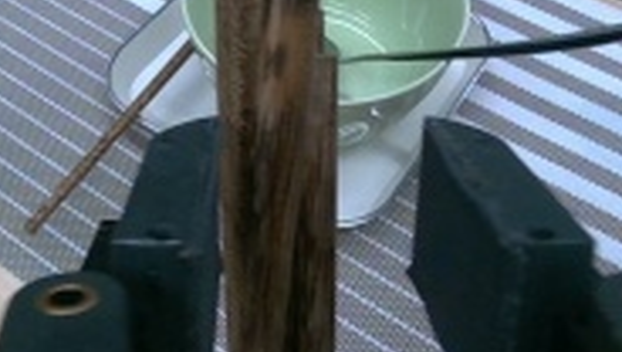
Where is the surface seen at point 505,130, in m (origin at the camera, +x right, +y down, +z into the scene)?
(0.093, -0.023, 0.360)

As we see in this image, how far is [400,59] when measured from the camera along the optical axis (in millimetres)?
308

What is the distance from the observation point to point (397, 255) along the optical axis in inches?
12.70

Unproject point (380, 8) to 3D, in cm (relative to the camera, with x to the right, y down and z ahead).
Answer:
(3.3, -8.1, 35.3)

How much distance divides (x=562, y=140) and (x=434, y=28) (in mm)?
88

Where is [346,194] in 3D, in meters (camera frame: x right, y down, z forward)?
(0.015, 0.008, 0.333)

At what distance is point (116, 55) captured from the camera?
0.35 m

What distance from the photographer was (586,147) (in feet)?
1.18

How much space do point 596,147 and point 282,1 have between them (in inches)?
12.37

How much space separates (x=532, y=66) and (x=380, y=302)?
15.5 cm

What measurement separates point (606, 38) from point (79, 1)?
271 millimetres

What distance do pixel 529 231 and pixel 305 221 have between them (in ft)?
0.10

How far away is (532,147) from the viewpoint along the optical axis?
0.36m

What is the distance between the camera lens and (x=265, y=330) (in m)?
0.11

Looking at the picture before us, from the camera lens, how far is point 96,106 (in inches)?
13.93

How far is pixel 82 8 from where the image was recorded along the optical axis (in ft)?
1.27

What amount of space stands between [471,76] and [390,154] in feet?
0.20

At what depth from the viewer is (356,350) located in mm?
300
